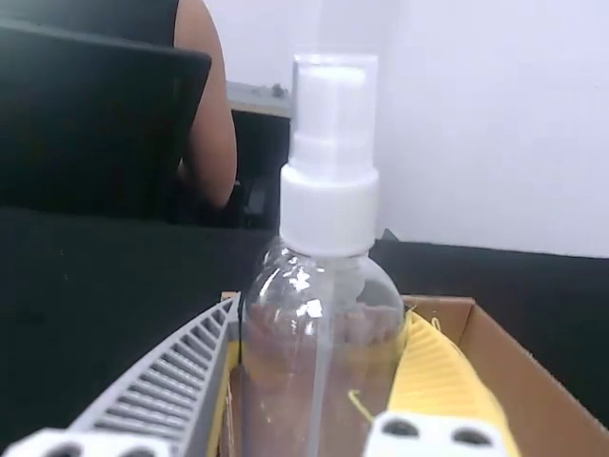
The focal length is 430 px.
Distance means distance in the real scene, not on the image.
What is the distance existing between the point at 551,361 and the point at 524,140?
66.0 centimetres

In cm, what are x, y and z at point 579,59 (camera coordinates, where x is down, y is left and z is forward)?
(-29.4, -51.5, 77.7)

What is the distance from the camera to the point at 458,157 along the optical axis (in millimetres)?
1080

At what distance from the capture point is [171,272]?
0.362 m

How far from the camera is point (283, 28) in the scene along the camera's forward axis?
1.792 meters

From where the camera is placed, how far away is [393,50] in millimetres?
1397

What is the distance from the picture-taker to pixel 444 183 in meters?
1.122

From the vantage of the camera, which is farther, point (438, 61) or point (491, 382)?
point (438, 61)

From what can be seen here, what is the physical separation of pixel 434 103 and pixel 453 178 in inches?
9.21

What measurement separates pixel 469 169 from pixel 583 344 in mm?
708

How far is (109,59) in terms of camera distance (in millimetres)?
524

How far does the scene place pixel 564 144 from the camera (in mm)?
803

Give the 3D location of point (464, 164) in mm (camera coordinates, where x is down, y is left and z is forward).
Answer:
(-143, -418, 1055)

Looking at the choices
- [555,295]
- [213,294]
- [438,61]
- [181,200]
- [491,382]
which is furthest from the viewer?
[438,61]

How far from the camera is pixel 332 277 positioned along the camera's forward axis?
0.327ft

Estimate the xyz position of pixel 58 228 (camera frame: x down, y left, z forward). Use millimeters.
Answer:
(6, 213, 395)

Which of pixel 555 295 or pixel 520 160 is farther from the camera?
pixel 520 160

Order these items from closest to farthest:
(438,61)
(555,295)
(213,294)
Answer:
(213,294) → (555,295) → (438,61)

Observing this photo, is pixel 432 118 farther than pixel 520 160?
Yes

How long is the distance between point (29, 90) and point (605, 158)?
86.9cm

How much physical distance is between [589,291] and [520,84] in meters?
0.564

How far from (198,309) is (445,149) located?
3.170 ft

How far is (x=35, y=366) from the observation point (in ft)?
0.797
